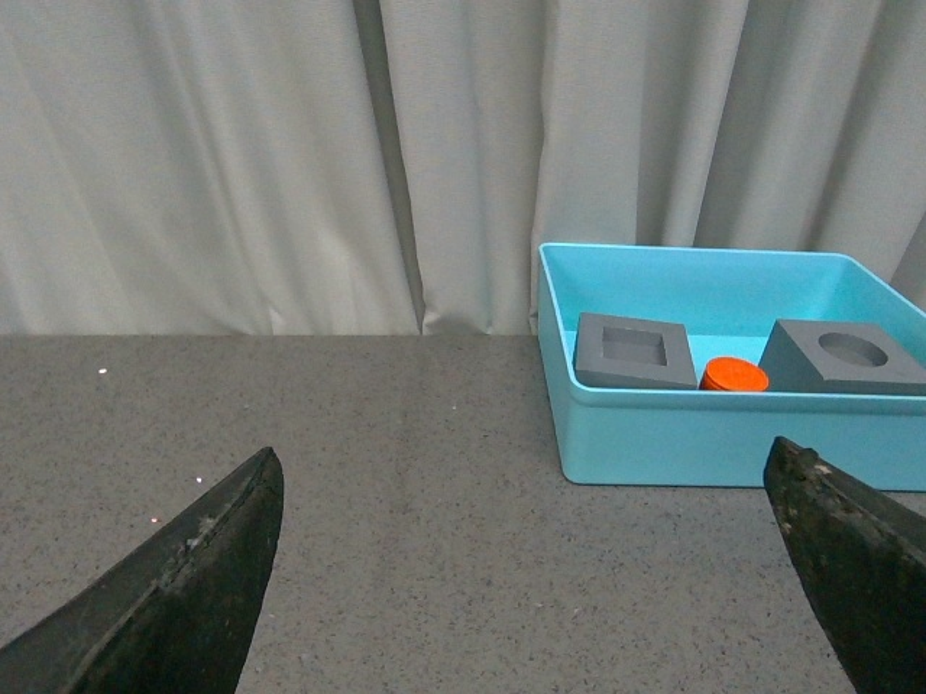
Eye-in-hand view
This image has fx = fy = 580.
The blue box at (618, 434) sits 328 millimeters from the gripper's fingertips.
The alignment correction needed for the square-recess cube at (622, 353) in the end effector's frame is 122 millimeters to the right and 168 millimeters down.
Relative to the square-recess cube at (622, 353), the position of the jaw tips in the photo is lower.
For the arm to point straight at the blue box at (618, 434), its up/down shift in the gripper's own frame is 187 millimeters down.
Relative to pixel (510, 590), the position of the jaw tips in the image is higher.
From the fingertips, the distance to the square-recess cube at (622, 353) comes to 390 millimeters.
